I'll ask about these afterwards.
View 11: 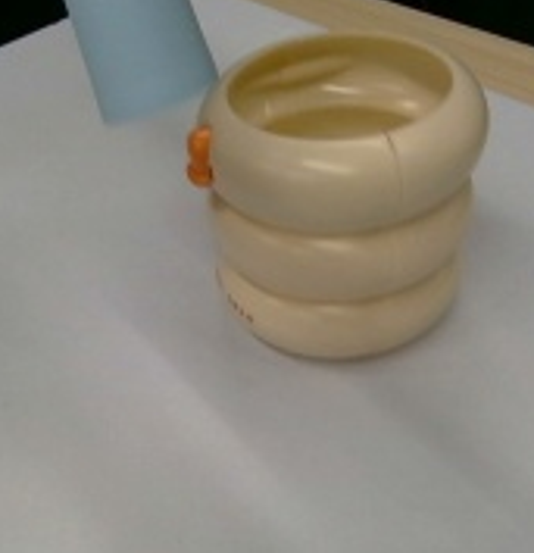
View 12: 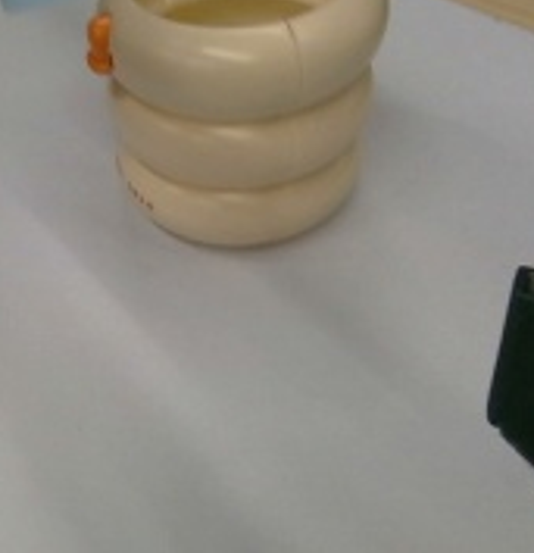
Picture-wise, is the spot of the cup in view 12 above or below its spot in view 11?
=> Above.
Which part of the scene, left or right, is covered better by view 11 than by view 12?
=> Left.
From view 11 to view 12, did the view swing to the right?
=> Yes.
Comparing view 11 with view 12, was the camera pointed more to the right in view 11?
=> No.
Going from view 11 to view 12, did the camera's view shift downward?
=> Yes.
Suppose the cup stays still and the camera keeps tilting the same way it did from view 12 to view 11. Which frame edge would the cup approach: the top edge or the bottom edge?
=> The bottom edge.
